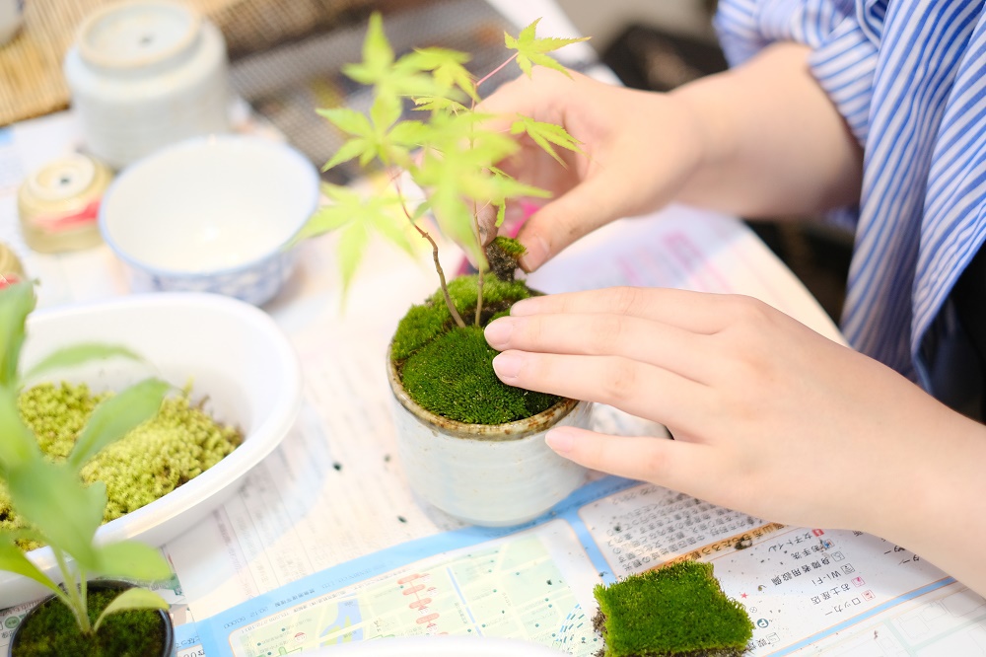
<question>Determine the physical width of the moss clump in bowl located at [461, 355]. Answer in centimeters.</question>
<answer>6.2</answer>
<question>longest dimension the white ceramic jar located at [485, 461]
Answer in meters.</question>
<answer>0.074</answer>
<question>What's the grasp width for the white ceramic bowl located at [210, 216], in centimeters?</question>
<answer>11.2</answer>
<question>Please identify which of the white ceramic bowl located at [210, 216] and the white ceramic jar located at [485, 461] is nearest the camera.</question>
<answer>white ceramic jar</answer>
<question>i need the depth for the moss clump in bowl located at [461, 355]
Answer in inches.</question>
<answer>18.0</answer>
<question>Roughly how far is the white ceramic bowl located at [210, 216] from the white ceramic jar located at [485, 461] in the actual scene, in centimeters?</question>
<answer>25.3</answer>
